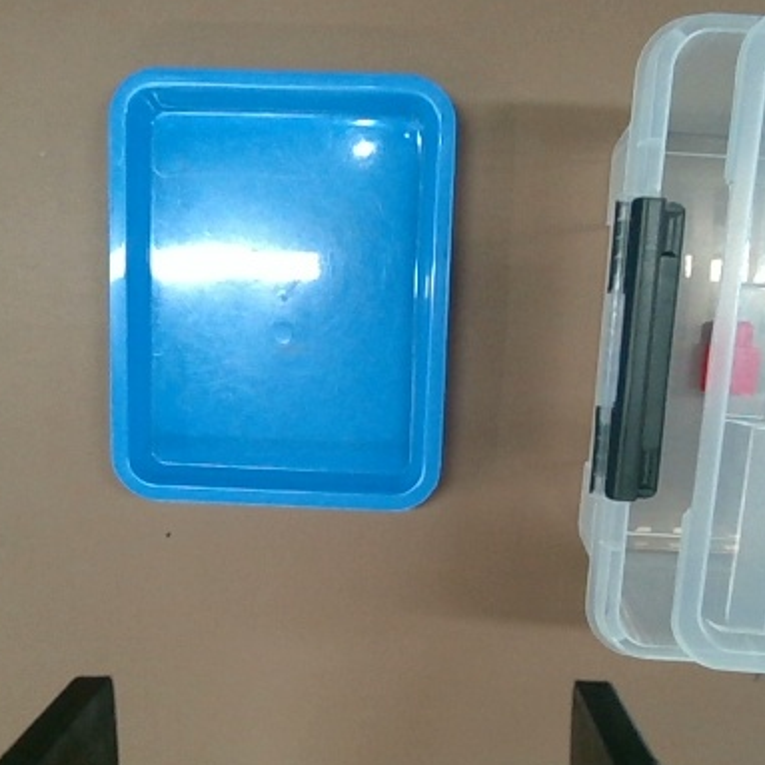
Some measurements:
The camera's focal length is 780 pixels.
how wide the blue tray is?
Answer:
approx. 26.4 cm
